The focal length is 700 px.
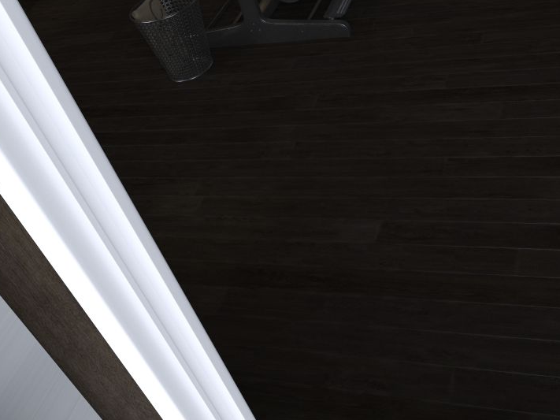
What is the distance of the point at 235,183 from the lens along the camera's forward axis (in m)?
2.77

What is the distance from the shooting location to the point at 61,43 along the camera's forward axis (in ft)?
14.1

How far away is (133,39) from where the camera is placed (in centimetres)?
406

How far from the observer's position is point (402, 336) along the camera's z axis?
201 cm

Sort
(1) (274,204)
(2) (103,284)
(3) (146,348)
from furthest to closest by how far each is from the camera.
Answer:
1. (1) (274,204)
2. (3) (146,348)
3. (2) (103,284)

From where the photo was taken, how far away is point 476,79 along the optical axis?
9.24 ft

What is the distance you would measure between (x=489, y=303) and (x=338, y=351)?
0.46 meters

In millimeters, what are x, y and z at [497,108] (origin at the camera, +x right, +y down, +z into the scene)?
(840, -392, 2639)

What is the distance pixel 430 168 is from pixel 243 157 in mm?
796

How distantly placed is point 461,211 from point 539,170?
0.31 m

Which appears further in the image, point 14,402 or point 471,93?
point 471,93

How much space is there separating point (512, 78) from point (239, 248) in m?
1.30

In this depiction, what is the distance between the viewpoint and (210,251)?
2.51 metres

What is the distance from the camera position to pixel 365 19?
11.3ft

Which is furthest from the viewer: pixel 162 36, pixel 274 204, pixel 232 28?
pixel 232 28

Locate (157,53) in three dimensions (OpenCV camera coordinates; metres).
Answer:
(-0.61, -0.77, 3.45)

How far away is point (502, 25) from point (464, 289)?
153cm

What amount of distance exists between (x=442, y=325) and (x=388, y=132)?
0.97 metres

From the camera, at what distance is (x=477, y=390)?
1821 mm

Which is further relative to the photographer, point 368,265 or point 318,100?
point 318,100

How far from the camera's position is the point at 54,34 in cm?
445

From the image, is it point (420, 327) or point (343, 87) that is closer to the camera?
point (420, 327)

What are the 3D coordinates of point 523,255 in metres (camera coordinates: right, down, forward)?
(0.74, 0.14, 2.09)
